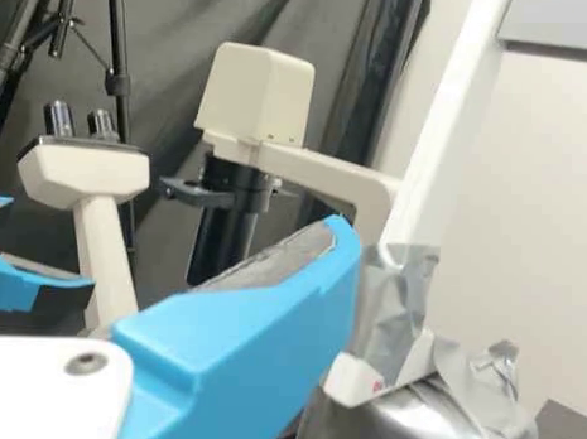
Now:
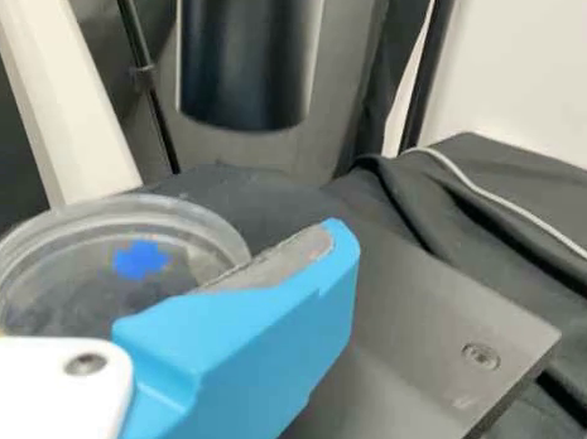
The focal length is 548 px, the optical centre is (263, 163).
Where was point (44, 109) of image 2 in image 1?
[96, 273]
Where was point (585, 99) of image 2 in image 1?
[437, 313]
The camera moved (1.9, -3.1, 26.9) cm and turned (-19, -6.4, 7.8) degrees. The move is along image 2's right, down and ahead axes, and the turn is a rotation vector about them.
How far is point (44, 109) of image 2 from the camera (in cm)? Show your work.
Same point in image 1: (96, 273)
Lens distortion: small
Without the rotation = (96, 273) rotated by (19, 6.4, -7.8) degrees = (167, 106)
Parallax in x = 167 - 44 = 123 px
Pixels from centre = 167 - 263 = -96 px
Depth = (focal length · move right - pixels from centre · move ahead) / parallax = (548 · 1.9 - (-96) · 26.9) / 123 = (1041.2 - (-2582.4)) / 123 = 3623.6 / 123 = 29.5 cm
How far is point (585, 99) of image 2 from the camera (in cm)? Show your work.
Same point in image 1: (437, 313)
Lens distortion: too large to triangulate
Depth by eye ≈ 75.6 cm
